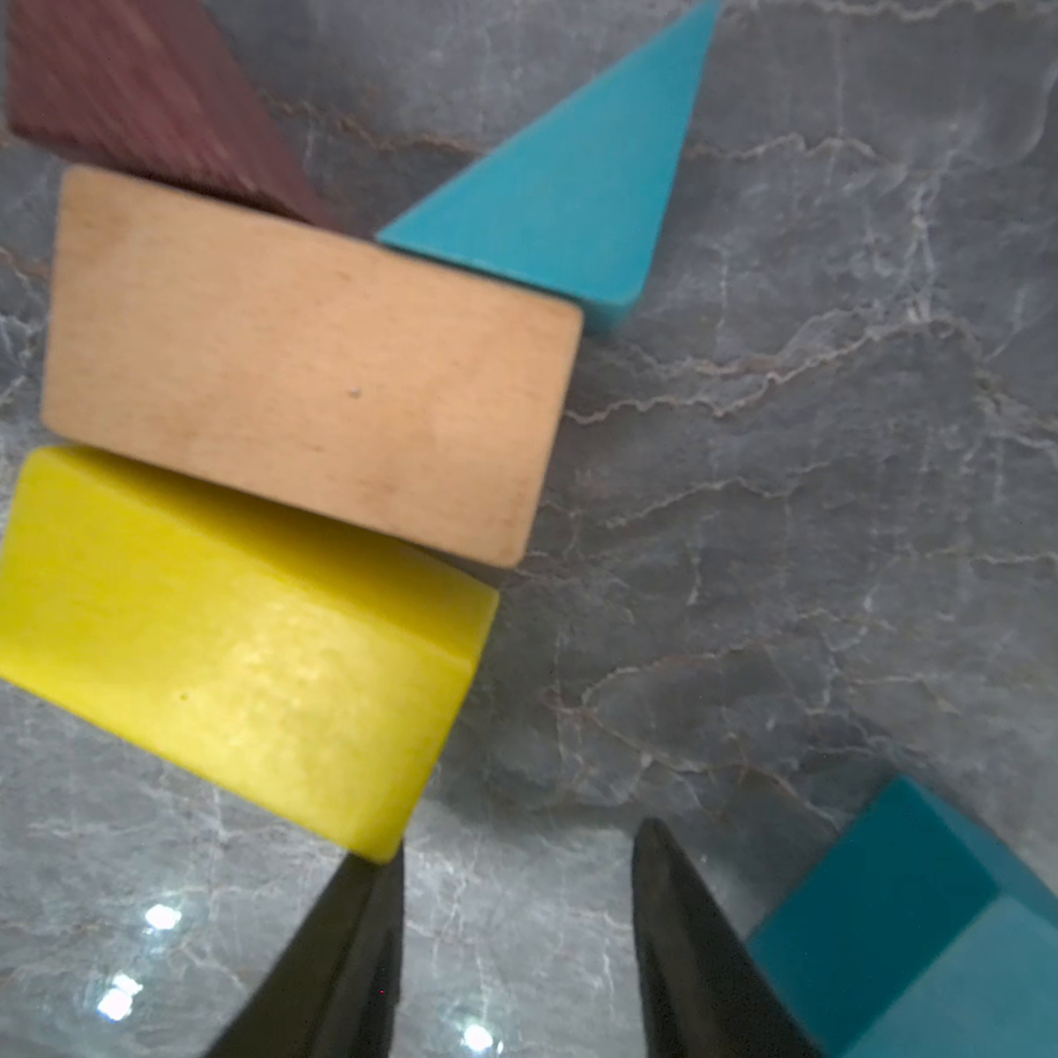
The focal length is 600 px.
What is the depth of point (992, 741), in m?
0.100
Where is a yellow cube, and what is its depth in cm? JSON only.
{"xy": [248, 633], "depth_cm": 7.3}
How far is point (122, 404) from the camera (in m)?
0.072
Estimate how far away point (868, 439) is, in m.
0.094
